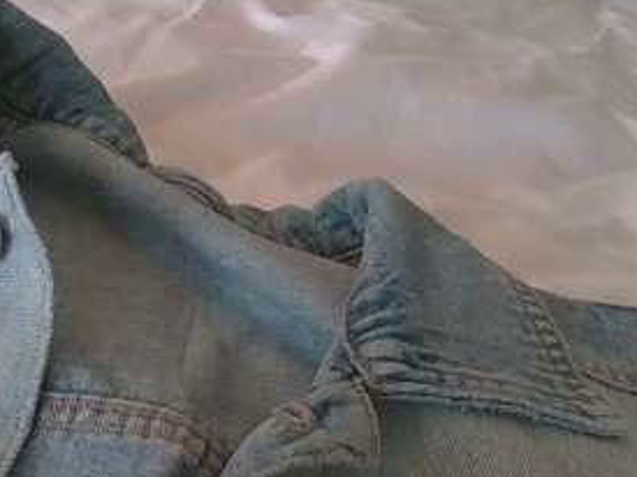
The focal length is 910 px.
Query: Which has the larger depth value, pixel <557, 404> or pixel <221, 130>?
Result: pixel <221, 130>
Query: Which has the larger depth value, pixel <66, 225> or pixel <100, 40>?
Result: pixel <100, 40>
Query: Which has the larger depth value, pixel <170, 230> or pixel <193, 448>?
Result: pixel <170, 230>
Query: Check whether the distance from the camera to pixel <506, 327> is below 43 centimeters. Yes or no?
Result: yes
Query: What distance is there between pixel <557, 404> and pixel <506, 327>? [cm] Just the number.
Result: 3
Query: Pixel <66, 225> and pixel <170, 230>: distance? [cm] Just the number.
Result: 4
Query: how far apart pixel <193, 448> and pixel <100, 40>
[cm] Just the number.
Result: 36
